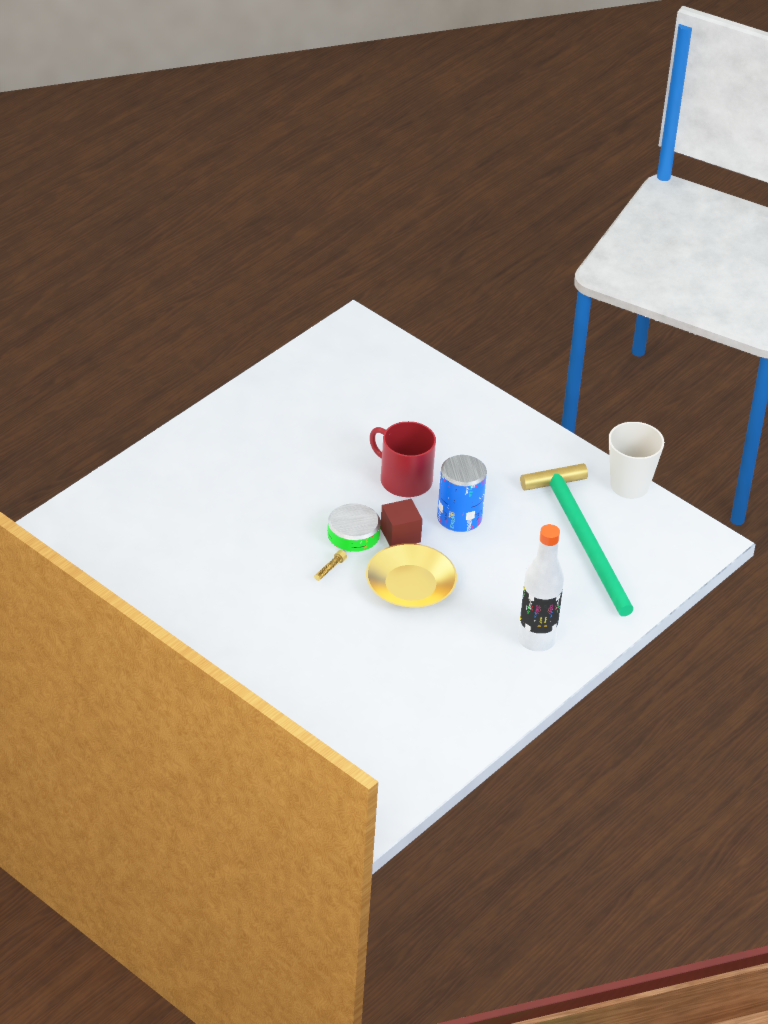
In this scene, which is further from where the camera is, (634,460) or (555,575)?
(634,460)

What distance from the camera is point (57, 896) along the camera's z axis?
4.67 metres

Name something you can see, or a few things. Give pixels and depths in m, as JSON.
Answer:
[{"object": "plate", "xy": [411, 575], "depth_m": 4.388}, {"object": "mug", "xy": [406, 457], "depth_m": 4.467}]

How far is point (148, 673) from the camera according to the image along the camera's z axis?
406.8 centimetres

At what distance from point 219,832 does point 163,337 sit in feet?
6.17

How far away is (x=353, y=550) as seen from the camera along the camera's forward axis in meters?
4.42

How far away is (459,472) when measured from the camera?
173.76 inches

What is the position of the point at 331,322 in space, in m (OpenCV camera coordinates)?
(-0.092, -0.333, 4.846)

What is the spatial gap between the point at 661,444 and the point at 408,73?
2310mm

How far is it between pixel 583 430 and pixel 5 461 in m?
1.18

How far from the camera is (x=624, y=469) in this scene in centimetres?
449.9

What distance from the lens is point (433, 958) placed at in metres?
4.67

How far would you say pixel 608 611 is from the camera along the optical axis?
435.6 cm

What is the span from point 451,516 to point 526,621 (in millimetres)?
277

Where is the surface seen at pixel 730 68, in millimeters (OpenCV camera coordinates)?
(668, -855, 5314)

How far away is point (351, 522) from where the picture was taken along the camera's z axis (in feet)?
14.52

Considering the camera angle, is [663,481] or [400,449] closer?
[400,449]

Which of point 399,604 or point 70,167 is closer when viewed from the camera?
point 399,604
